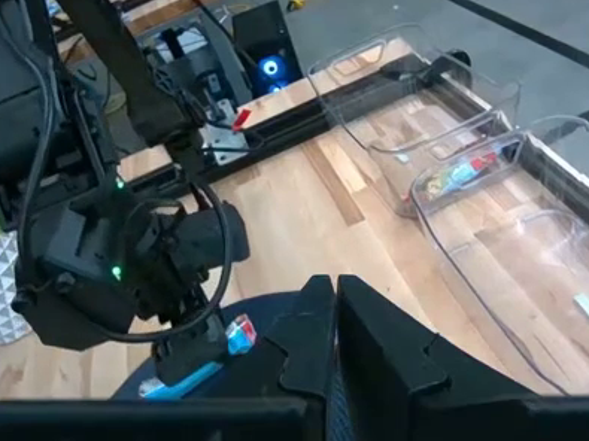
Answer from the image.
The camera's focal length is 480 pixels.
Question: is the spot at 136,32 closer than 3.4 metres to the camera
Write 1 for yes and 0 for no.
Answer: 1

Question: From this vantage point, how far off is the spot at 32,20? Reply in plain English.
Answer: The camera's distance to the spot at 32,20 comes out to 0.321 metres.

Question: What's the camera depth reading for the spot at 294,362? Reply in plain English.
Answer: The camera is separated from the spot at 294,362 by 0.066 metres.

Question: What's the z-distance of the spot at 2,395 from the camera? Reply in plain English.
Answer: The spot at 2,395 appears at a camera distance of 0.553 metres.

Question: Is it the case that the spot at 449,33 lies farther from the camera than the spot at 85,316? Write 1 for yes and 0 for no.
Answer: 1

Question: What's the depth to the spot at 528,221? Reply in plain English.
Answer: In this image, the depth of the spot at 528,221 is roughly 0.492 metres.

